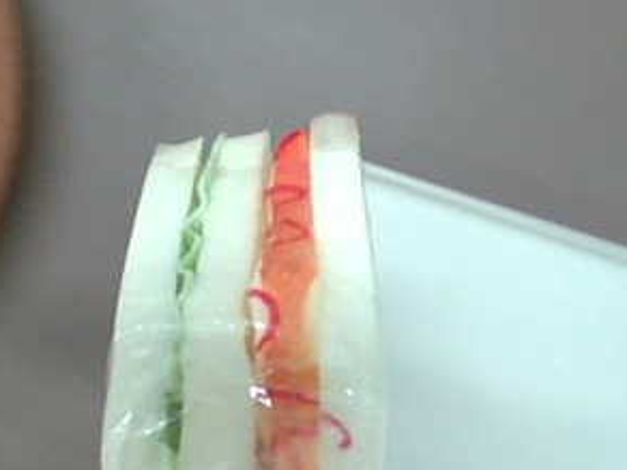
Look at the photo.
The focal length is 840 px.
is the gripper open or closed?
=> I can't tell, since the gripper's jaws aren't clearly visible in the photo.
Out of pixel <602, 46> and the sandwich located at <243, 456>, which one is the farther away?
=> pixel <602, 46>
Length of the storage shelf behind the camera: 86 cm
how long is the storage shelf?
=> The storage shelf is 86 cm long.
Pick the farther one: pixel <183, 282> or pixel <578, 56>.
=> pixel <578, 56>
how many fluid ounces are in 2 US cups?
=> There are 16 US fluid ounces in 2 US cups.
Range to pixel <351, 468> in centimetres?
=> 12.9
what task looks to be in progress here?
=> It looks like a wrapped, layered food item is being picked up or handled.
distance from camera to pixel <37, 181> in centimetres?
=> 40.5
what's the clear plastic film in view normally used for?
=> It's normally used to wrap food so it stays fresh and holds together.
